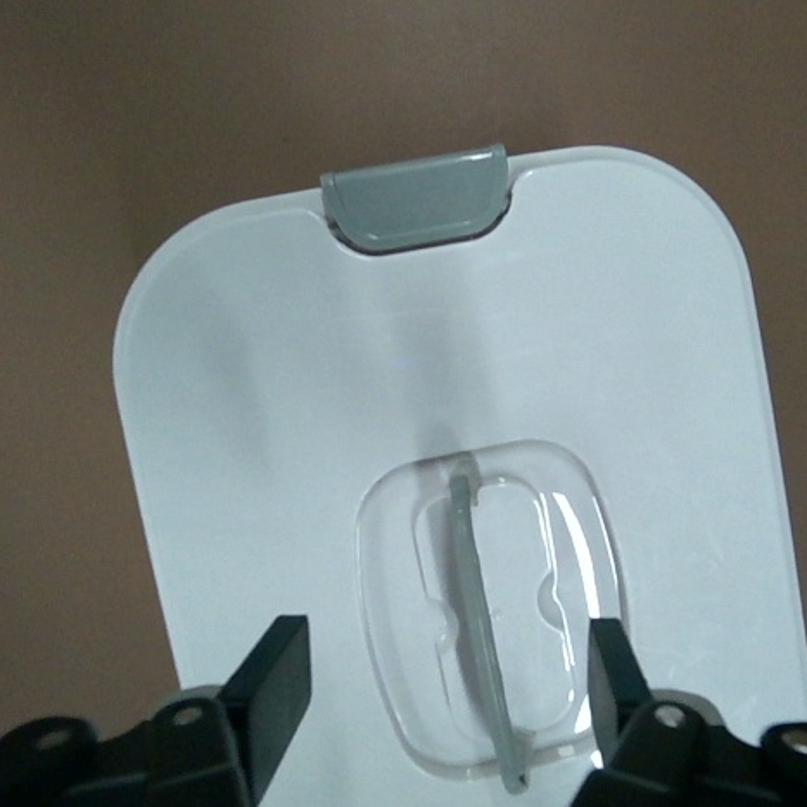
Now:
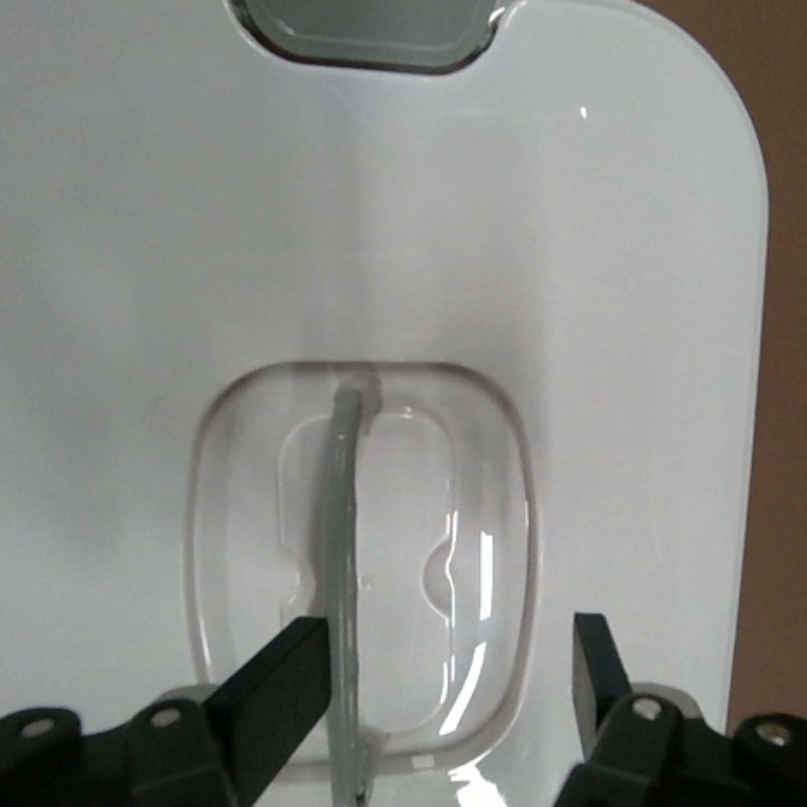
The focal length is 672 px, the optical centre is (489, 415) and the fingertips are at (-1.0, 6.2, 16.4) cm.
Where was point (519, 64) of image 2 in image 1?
[533, 216]
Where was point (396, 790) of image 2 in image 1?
[550, 776]
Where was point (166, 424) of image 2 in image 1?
[333, 525]
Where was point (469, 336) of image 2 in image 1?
[536, 416]
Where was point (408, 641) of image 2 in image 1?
[535, 656]
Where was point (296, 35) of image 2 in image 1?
[377, 238]
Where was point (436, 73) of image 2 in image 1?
[475, 237]
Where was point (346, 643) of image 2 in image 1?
[491, 662]
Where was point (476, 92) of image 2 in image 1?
[505, 243]
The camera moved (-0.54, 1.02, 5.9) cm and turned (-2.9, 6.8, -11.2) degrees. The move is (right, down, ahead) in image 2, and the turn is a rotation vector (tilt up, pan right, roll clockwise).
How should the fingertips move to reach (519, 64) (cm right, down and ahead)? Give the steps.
In image 1: (533, 216)
Lens distortion: small
Corrected for the turn = (533, 216) rotated by (2.9, -6.8, 11.2) degrees = (495, 184)
Parallax in y = 184 - 64 = 120 px
Pixels from centre = 184 - 415 = -231 px
Depth = (focal length * move down - pixels from centre * move ahead) / parallax = (672 * 1.02 - (-231) * 5.9) / 120 = (685.44 - (-1362.9)) / 120 = 2048.34 / 120 = 17.1 cm
Right of the camera = (x - centre x) * depth / focal length = (519 - 489) * 17.1 / 672 = 0.8 cm
Down from the camera = (y - centre y) * depth / focal length = (64 - 415) * 17.1 / 672 = -8.9 cm
Offset = (right, down, depth) - fingertips = (0.8, -8.9, 17.1) - (-1.0, 6.2, 16.4) = (1.8, -15.1, 0.7) cm
Would the fingertips close on that exact spot? no
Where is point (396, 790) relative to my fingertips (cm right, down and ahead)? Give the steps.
In image 1: (550, 776)
Lens distortion: small
Corrected for the turn = (550, 776) rotated by (2.9, -6.8, 11.2) degrees = (404, 731)
Parallax in y = 731 - 790 = -59 px
Pixels from centre = 731 - 415 = 316 px
Depth = (focal length * move down - pixels from centre * move ahead) / parallax = (672 * 1.02 - 316 * 5.9) / (-59) = (685.44 - 1864.4) / (-59) = -1178.96 / (-59) = 20.0 cm
Right of the camera = (x - centre x) * depth / focal length = (396 - 489) * 20.0 / 672 = -2.8 cm
Down from the camera = (y - centre y) * depth / focal length = (790 - 415) * 20.0 / 672 = 11.2 cm
Offset = (right, down, depth) - fingertips = (-2.8, 11.2, 20.0) - (-1.0, 6.2, 16.4) = (-1.8, 5.0, 3.6) cm
Would the fingertips close on that exact spot? no
